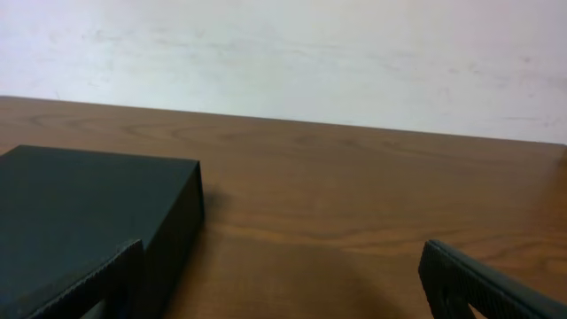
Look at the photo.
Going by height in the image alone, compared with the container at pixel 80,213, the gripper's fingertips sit lower.
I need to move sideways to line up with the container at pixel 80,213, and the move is 16.6 centimetres to the left.
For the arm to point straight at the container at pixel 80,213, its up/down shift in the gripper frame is 6.7 centimetres down.
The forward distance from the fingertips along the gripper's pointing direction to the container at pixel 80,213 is 12.1 centimetres.
